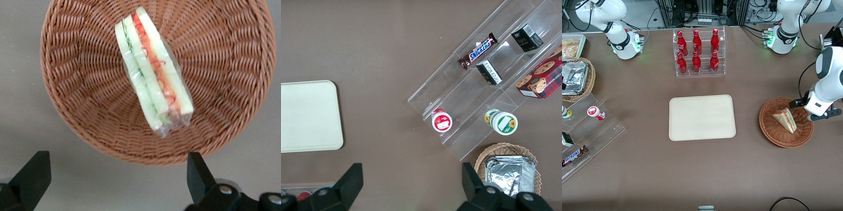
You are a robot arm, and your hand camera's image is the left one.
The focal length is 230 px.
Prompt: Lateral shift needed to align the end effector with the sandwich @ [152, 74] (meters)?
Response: Should be 0.029 meters right.

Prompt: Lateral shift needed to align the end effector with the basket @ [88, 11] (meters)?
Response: Should be 0.055 meters left.

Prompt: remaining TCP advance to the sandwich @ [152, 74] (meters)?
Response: Roughly 0.096 meters ahead of the tips.

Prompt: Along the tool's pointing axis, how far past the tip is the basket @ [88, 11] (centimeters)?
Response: 17.9 centimeters more.

